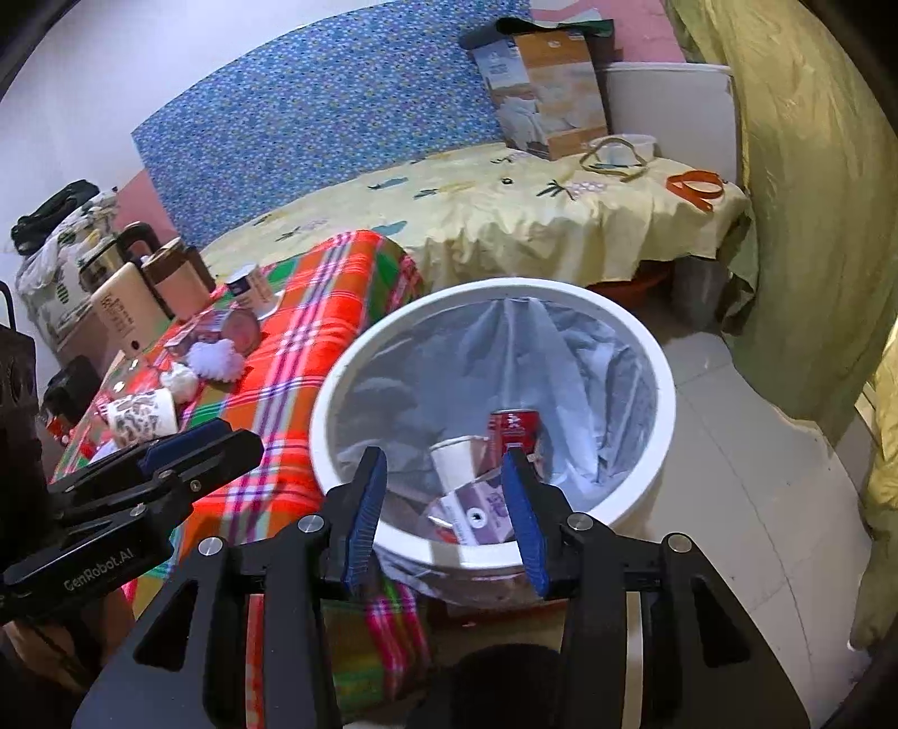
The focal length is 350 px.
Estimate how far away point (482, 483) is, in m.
0.239
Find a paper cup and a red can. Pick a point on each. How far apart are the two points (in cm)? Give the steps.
Paper cup: at (459, 459), depth: about 30.4 cm
Red can: at (512, 429), depth: about 29.6 cm
Offset in the image plane: about 5.4 cm
Depth offset = 30.4 - 29.6 = 0.8 cm
Distance = sqrt(offset in the image plane^2 + depth offset^2) = sqrt(5.4^2 + 0.8^2) = 5.5 cm
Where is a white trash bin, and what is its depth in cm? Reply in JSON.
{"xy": [397, 373], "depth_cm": 30.6}
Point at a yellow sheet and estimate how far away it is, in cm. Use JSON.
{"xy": [466, 224], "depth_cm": 62.6}
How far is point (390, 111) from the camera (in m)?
1.153
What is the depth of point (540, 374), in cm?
32.0
